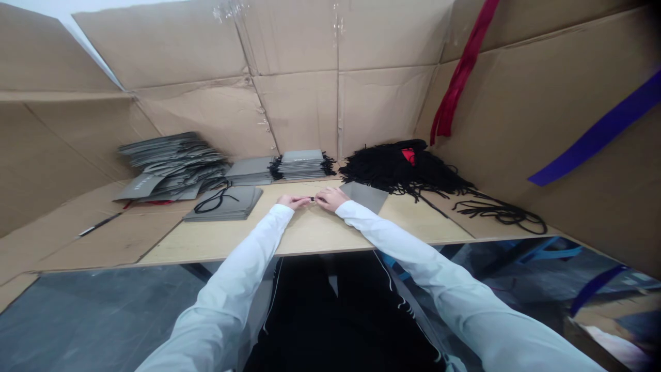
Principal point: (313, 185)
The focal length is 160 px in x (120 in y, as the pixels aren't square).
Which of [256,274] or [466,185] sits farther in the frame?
[466,185]

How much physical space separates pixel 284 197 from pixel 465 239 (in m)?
0.40

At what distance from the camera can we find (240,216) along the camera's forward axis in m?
0.45

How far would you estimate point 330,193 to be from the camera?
0.41 meters

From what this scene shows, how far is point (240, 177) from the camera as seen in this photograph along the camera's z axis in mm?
617

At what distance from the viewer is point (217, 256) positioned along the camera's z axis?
33.7 cm

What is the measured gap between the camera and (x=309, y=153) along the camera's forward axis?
2.470ft

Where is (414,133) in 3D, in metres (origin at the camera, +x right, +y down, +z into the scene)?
(0.444, -0.303, 0.717)

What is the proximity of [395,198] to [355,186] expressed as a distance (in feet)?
0.41

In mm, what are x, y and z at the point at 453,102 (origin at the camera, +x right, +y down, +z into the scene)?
(408, -319, 475)

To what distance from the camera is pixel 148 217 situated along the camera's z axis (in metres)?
0.46

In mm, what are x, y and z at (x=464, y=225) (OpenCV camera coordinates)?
(338, 117, 364)

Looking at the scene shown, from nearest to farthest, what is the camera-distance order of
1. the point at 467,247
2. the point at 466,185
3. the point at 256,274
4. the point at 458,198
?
1. the point at 256,274
2. the point at 458,198
3. the point at 466,185
4. the point at 467,247

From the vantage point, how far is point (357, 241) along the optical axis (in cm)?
34.5

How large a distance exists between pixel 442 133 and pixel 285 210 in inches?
23.57

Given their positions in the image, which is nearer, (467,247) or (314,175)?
(314,175)

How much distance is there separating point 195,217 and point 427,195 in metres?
0.67

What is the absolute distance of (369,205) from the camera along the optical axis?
0.45m

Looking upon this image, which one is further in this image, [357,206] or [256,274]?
[357,206]

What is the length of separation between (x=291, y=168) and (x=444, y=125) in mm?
539

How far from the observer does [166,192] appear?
1.730 ft

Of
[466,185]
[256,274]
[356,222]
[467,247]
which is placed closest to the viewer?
[256,274]

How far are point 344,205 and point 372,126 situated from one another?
1.748 feet
